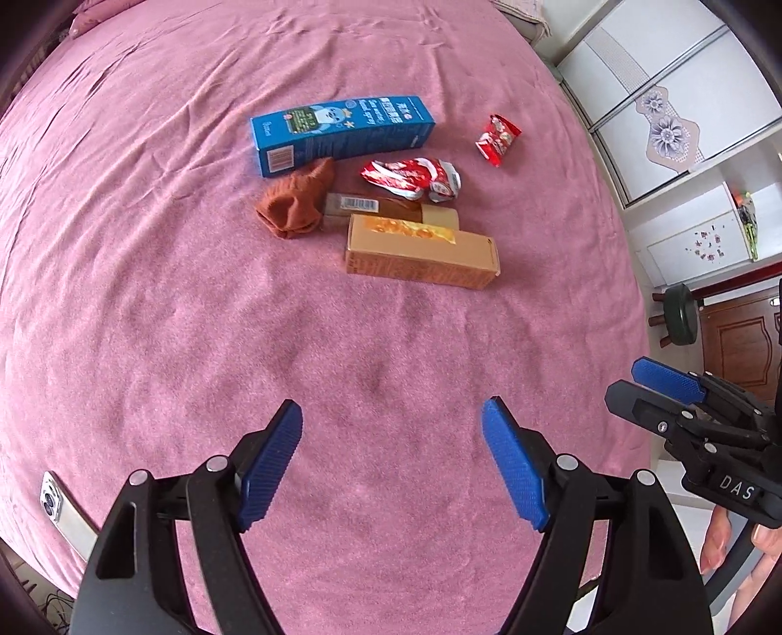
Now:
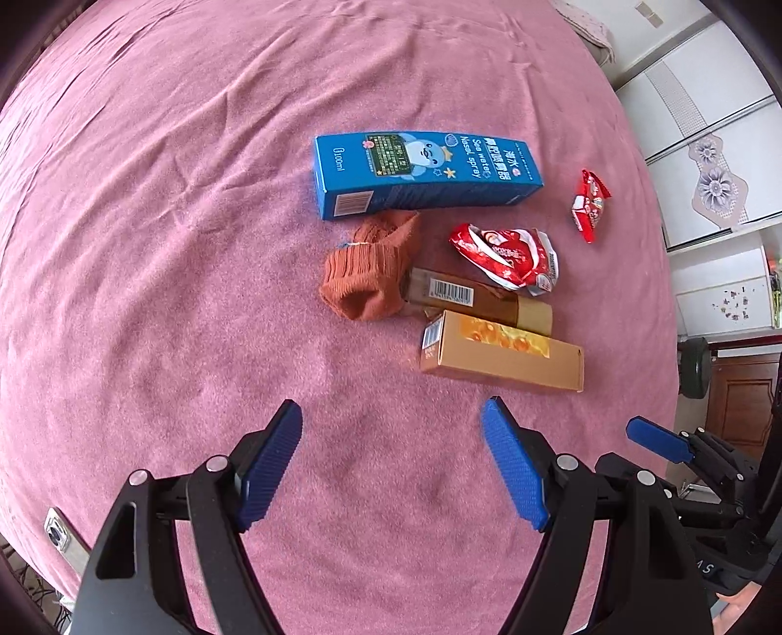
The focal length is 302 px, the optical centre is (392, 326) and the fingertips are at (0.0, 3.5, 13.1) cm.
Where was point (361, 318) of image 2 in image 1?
[288, 228]
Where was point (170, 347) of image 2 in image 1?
[151, 282]
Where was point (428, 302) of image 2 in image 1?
[340, 213]
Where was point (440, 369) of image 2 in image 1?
[354, 258]
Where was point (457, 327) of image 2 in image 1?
[362, 223]
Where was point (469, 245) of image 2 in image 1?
[373, 172]
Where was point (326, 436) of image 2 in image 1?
[270, 330]
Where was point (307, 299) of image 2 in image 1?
[252, 230]
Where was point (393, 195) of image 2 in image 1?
[309, 148]
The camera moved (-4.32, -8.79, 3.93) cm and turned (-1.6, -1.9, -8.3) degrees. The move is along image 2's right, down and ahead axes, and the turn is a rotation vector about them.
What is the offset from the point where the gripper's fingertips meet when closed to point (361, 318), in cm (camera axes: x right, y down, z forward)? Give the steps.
In image 1: (288, 228)
Lens distortion: too large to triangulate
Depth ≈ 17.1 cm
Right of the camera = (x - centre x) * depth / focal length = (361 - 392) * 17.1 / 302 = -1.8 cm
Down from the camera = (y - centre y) * depth / focal length = (318 - 326) * 17.1 / 302 = -0.5 cm
Offset = (right, down, depth) - fingertips = (-1.8, -0.5, 17.1) - (0.0, 3.5, 13.1) = (-1.8, -4.0, 4.0) cm
Would the fingertips close on that exact spot? no
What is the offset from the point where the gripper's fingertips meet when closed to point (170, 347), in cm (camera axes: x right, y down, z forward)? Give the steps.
In image 1: (151, 282)
Lens distortion: too large to triangulate
Depth ≈ 16.5 cm
Right of the camera ≈ -15.2 cm
Down from the camera ≈ 1.4 cm
Offset = (right, down, depth) - fingertips = (-15.2, 1.4, 16.5) - (0.0, 3.5, 13.1) = (-15.2, -2.1, 3.4) cm
Would the fingertips close on that exact spot? no
